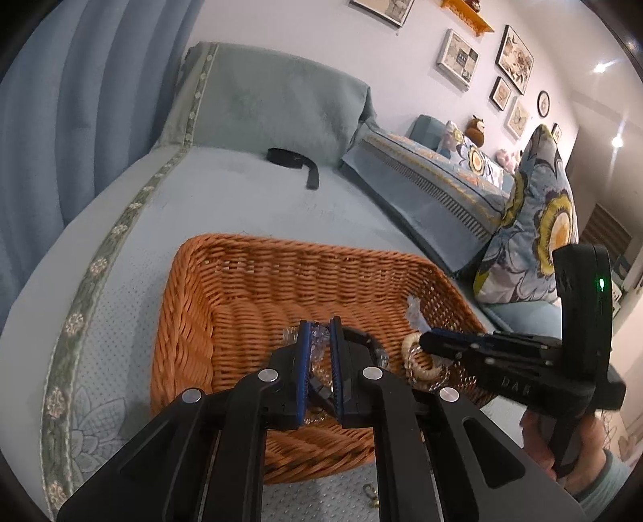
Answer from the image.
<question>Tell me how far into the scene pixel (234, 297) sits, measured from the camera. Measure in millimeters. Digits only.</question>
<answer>226</answer>
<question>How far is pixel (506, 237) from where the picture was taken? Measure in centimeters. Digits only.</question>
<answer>36.7</answer>
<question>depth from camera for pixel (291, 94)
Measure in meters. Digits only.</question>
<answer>0.796</answer>
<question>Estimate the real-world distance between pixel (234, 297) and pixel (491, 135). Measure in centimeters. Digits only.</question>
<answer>201.3</answer>
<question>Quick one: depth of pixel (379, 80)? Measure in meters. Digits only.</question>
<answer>0.973</answer>
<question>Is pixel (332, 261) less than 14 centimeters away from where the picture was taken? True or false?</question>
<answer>false</answer>
